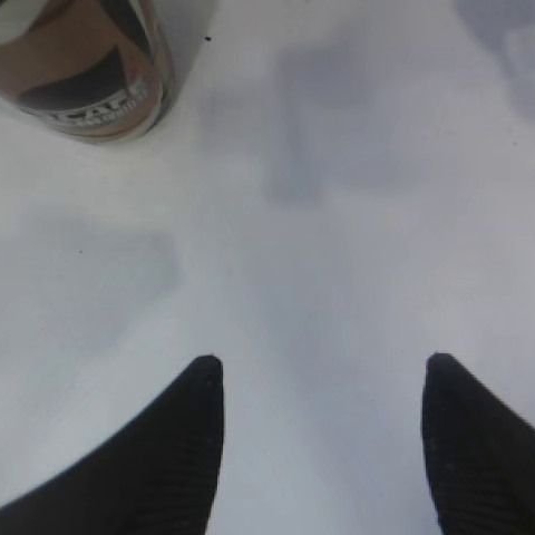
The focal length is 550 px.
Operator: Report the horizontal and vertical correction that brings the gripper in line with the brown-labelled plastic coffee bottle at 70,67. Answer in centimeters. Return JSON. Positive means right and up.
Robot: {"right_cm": -6.6, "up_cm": 6.5}
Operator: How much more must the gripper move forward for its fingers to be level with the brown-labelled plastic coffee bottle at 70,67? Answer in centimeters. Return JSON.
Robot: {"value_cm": 5.0}
